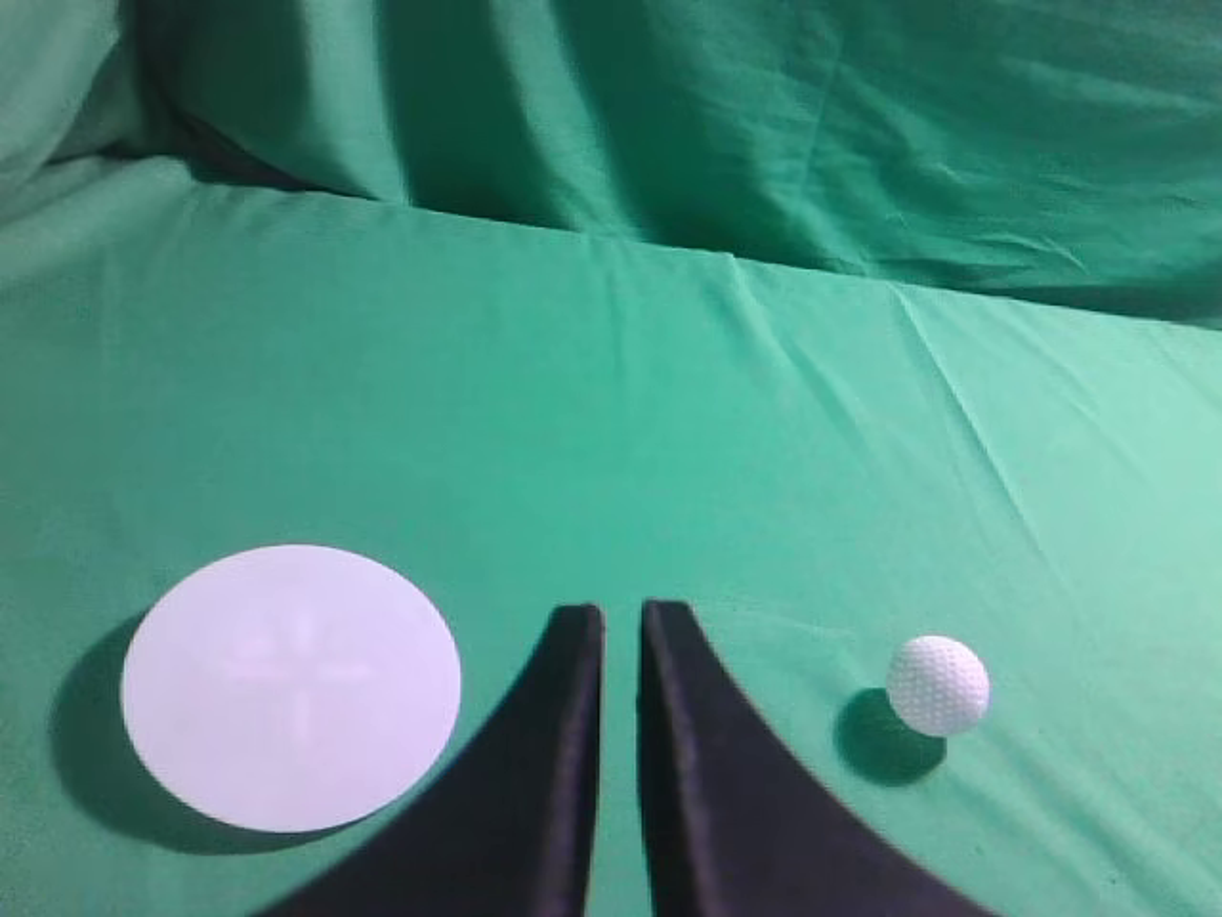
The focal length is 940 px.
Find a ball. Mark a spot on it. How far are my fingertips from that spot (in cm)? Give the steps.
Where the fingertips would meet: pixel (629, 671), depth ~ 12.0 cm
Ball: pixel (936, 679), depth ~ 37.5 cm
Ahead = object depth - fingertip depth = 37.5 - 12.0 = 25.5 cm
Right of the fingertips ~ 12.6 cm
Down from the fingertips ~ 6.9 cm
Total distance = sqrt(ahead**2 + right**2 + down**2) = sqrt(25.5**2 + 12.6**2 + 6.9**2) = 29.3 cm
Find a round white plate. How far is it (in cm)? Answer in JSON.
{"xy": [294, 679], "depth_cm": 34.9}
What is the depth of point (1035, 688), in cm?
42.9
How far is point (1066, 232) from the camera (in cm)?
75.8
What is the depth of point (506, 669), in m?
0.38
